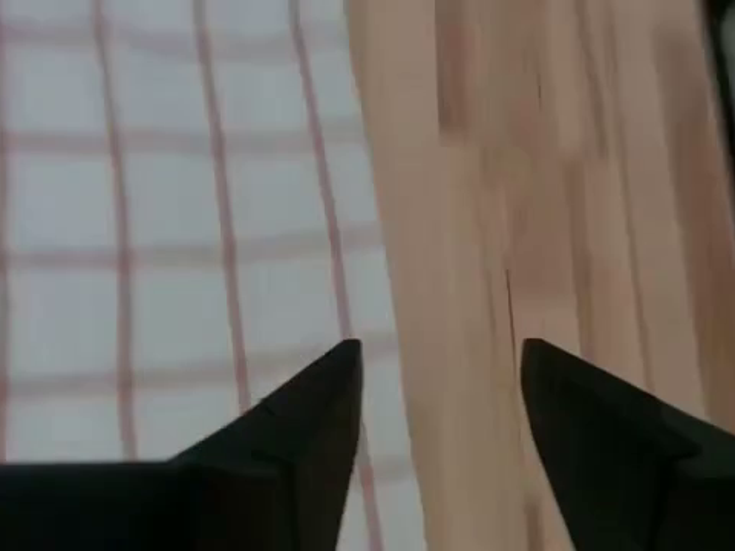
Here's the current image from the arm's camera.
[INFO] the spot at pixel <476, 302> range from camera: 0.30m.
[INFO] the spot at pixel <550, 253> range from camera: 0.32m.
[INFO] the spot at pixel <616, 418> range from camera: 0.07m.
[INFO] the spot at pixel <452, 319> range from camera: 0.30m.
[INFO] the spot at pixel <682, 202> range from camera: 0.34m.
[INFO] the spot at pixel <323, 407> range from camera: 0.07m.
